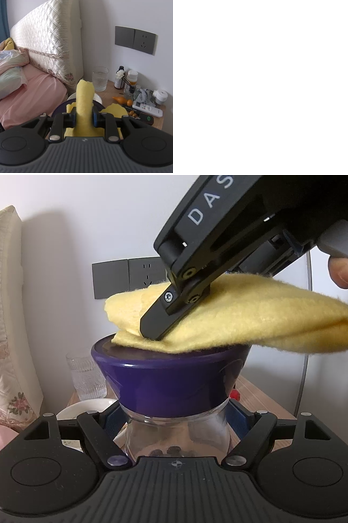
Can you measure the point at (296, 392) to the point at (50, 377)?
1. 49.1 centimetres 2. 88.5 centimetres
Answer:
2
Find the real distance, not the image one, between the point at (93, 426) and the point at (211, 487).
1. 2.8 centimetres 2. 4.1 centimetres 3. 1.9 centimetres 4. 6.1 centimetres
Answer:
4
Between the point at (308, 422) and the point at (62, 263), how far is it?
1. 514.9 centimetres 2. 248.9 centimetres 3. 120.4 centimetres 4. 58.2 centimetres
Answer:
4
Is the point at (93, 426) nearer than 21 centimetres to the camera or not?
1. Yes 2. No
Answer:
1
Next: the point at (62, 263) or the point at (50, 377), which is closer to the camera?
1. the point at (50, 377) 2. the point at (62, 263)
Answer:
2
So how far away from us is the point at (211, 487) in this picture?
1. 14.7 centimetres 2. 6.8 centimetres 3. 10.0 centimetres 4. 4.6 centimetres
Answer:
4
